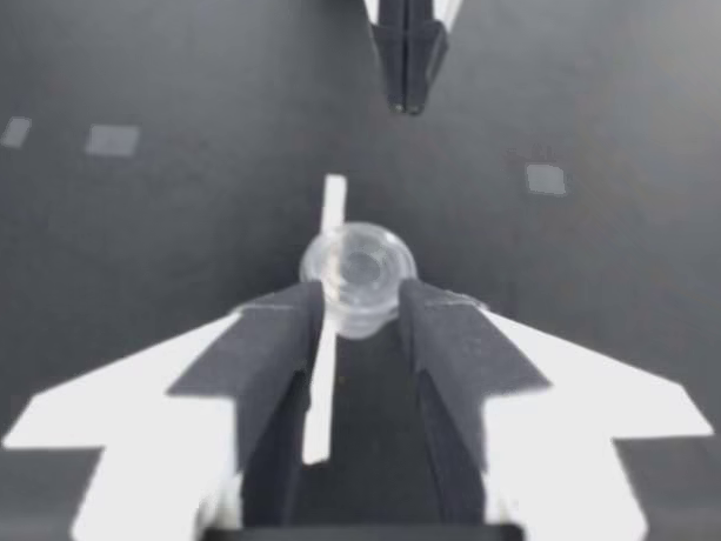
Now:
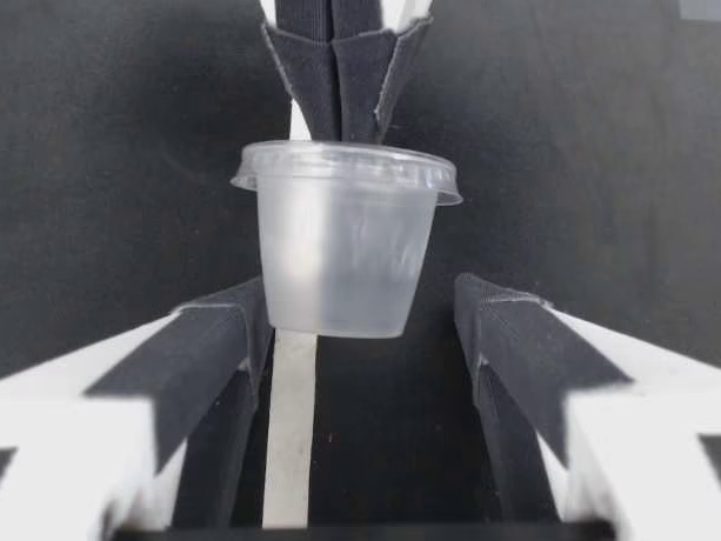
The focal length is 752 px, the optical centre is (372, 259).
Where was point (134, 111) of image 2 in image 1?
[241, 226]
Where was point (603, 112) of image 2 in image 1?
[486, 234]
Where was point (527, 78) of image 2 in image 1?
[446, 217]
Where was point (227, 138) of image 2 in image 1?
[289, 240]
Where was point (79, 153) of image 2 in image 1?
[212, 245]
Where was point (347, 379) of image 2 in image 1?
[350, 354]
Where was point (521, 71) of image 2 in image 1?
[443, 213]
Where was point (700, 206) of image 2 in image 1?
[537, 280]
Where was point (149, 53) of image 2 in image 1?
[249, 199]
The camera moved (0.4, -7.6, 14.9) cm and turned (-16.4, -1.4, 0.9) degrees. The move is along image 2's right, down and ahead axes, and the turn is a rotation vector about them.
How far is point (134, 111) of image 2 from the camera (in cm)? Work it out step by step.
Match in image 1: (241, 226)
Lens distortion: small
Corrected for the turn = (241, 226) rotated by (16.4, 1.4, -0.9) degrees = (251, 4)
Parallax in x = 251 - 134 = 117 px
Pixels from centre = 251 - 372 = -121 px
Depth = (focal length · move right - pixels from centre · move ahead) / parallax = (752 · 0.4 - (-121) · 14.9) / 117 = (300.8 - (-1802.9)) / 117 = 2103.7 / 117 = 18.0 cm
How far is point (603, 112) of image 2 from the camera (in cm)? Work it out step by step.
Match in image 1: (486, 234)
Lens distortion: small
Corrected for the turn = (486, 234) rotated by (16.4, 1.4, -0.9) degrees = (509, 8)
Parallax in y = 8 - 112 = -104 px
Pixels from centre = 8 - 259 = -251 px
Depth = (focal length · move down - pixels from centre · move ahead) / parallax = (752 · (-7.6) - (-251) · 14.9) / (-104) = (-5715.2 - (-3739.9)) / (-104) = -1975.3 / (-104) = 19.0 cm
